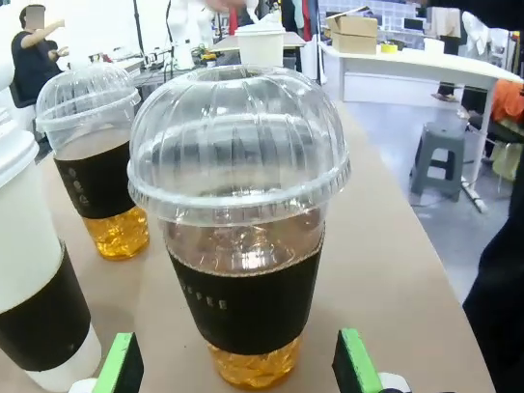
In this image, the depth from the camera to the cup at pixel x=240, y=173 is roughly eleven centimetres.
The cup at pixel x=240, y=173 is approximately eight centimetres in width.
